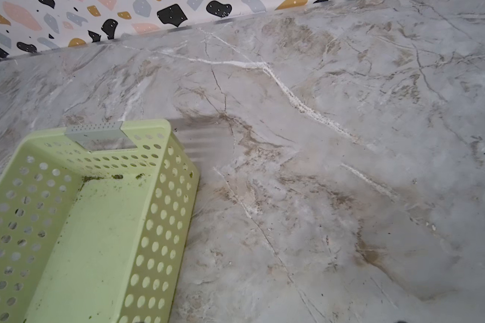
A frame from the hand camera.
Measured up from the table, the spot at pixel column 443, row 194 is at 0 cm.
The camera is 25 cm above the table.
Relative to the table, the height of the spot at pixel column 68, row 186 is 2 cm.
